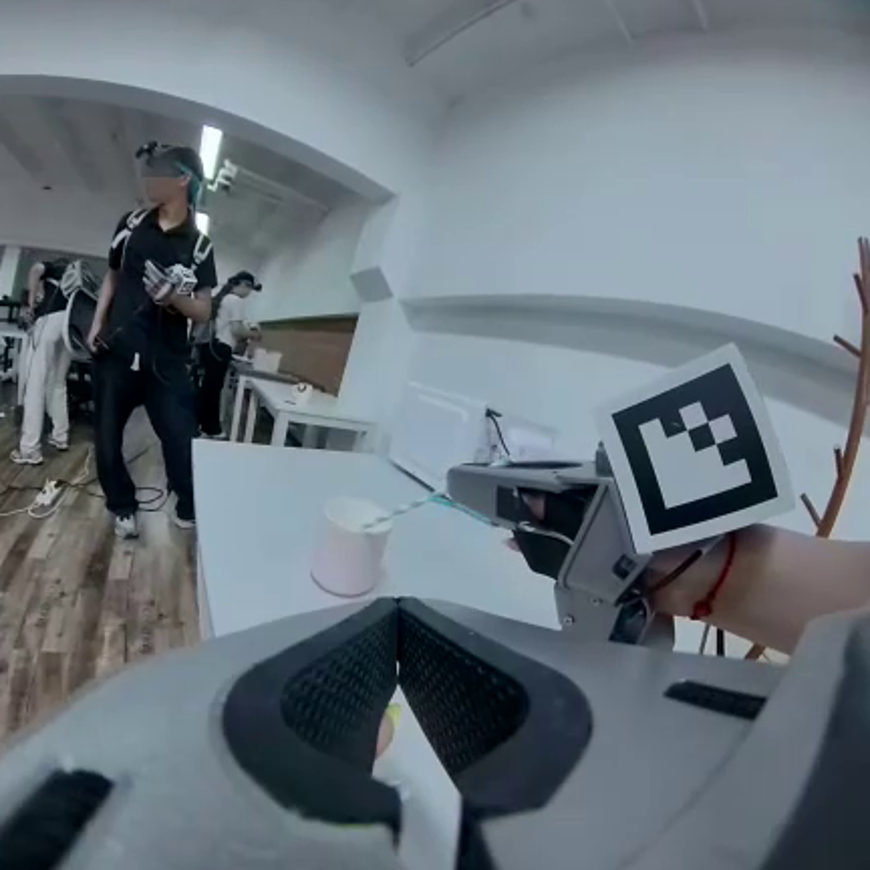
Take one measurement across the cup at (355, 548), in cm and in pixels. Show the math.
True size ≈ 7.4 cm
Edges: (318, 540), (383, 554)
Size in pixels = √((383 - 318)² + (554 - 540)²) = 66 px
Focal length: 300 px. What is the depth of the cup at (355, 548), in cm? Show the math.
Depth = focal length · true size / size in pixels = 300 · 7.4 / 66 = 33.6 cm
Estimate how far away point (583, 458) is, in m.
1.013
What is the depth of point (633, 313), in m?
0.840
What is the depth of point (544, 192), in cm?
100.9
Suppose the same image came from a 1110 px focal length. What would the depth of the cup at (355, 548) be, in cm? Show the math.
Depth = focal length · true size / size in pixels = 1110 · 7.4 / 66 = 124.5 cm
